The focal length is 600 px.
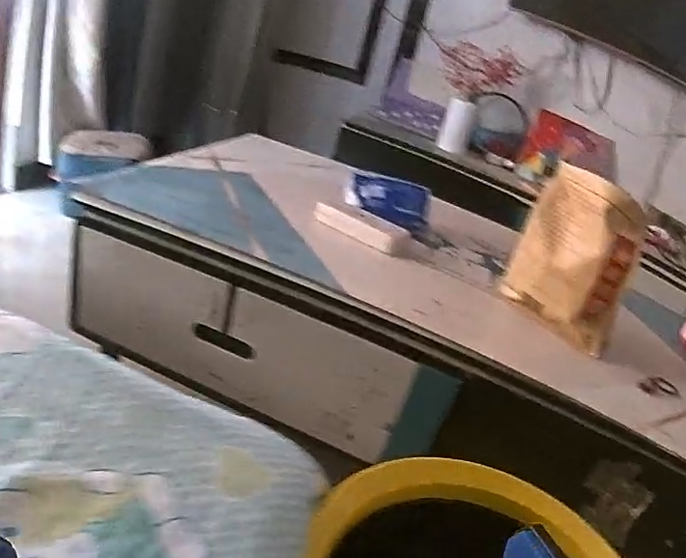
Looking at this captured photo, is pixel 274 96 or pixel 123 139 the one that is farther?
pixel 274 96

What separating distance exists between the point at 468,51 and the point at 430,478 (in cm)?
202.9

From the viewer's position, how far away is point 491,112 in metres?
2.23

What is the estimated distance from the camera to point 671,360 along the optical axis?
1005 millimetres

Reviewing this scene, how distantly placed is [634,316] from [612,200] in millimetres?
426

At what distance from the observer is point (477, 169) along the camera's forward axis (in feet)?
6.50

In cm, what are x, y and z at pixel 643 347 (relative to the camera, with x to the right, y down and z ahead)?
(56.2, 10.4, 100.6)

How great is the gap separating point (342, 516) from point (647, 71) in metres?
2.23

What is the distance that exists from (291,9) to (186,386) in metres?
1.97

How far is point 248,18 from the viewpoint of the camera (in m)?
2.14

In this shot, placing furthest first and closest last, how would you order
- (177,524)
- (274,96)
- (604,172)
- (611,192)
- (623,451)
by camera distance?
(274,96)
(604,172)
(611,192)
(623,451)
(177,524)

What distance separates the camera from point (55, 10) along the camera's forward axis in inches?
64.48

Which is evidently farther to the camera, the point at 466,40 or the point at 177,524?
the point at 466,40

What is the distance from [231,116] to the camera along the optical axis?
2.29 m

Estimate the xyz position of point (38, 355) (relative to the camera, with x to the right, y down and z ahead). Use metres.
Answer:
(-0.166, 0.038, 0.295)

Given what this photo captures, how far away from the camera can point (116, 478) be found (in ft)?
0.79

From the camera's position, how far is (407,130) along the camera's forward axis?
2190 mm

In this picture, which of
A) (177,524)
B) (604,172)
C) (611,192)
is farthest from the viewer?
(604,172)

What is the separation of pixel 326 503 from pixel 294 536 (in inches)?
2.48

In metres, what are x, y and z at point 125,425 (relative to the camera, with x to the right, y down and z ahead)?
(-0.106, 0.070, 0.272)

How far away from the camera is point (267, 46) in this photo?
2.31 meters

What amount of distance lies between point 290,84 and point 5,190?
1256 millimetres
